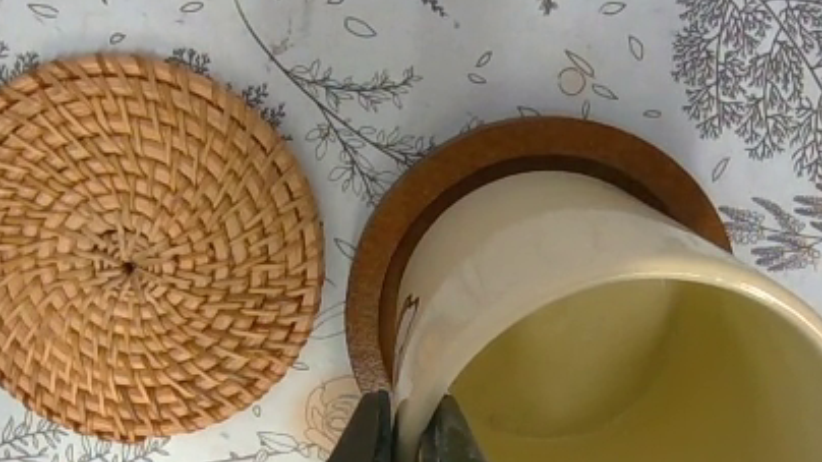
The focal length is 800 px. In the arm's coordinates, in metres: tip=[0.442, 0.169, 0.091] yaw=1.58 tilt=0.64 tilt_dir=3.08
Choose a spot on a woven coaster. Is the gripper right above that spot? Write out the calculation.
Woven coaster: at (125, 228)
Going straight down, the gripper lands at: (401, 330)
Gap right in the image ≈ -0.074 m
Gap up in the image ≈ 0.026 m
Image right, in the arm's axes = (cos(yaw), sin(yaw)) = (cos(1.58), sin(1.58)) = (-0.009, 1.000)
Image up, in the arm's axes = (-sin(yaw), cos(yaw)) = (-1.000, -0.009)
Move = gap right × image right + gap up × image up = -0.074 × (-0.009, 1.000) + 0.026 × (-1.000, -0.009) = (-0.025, -0.074) m
Goal = tip + move = (0.442, 0.169) + (-0.025, -0.074) = (0.417, 0.095) m
Length of the move = √((-0.025)² + (-0.074)²) = 0.078 m
Lined up (within 0.02 m)? 0.078 ≥ 0.02, so no
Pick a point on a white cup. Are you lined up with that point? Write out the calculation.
White cup: at (654, 391)
Going straight down, the gripper lands at: (401, 330)
Gap right in the image ≈ 0.069 m
Gap up in the image ≈ -0.019 m
Image right, in the arm's axes = (cos(yaw), sin(yaw)) = (cos(1.58), sin(1.58)) = (-0.009, 1.000)
Image up, in the arm's axes = (-sin(yaw), cos(yaw)) = (-1.000, -0.009)
Move = gap right × image right + gap up × image up = 0.069 × (-0.009, 1.000) + (-0.019) × (-1.000, -0.009) = (0.018, 0.069) m
Goal = tip + move = (0.442, 0.169) + (0.018, 0.069) = (0.460, 0.238) m
Length of the move = √(0.018² + 0.069²) = 0.071 m
Lined up (within 0.02 m)? 0.071 ≥ 0.02, so no
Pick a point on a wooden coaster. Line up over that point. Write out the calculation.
Wooden coaster: at (513, 147)
Going straight down, the gripper lands at: (401, 330)
Gap right in the image ≈ 0.030 m
Gap up in the image ≈ 0.046 m
Image right, in the arm's axes = (cos(yaw), sin(yaw)) = (cos(1.58), sin(1.58)) = (-0.009, 1.000)
Image up, in the arm's axes = (-sin(yaw), cos(yaw)) = (-1.000, -0.009)
Move = gap right × image right + gap up × image up = 0.030 × (-0.009, 1.000) + 0.046 × (-1.000, -0.009) = (-0.046, 0.030) m
Goal = tip + move = (0.442, 0.169) + (-0.046, 0.030) = (0.396, 0.199) m
Length of the move = √((-0.046)² + 0.030²) = 0.055 m
Lined up before moving (within 0.02 m)? 0.055 ≥ 0.02, so no
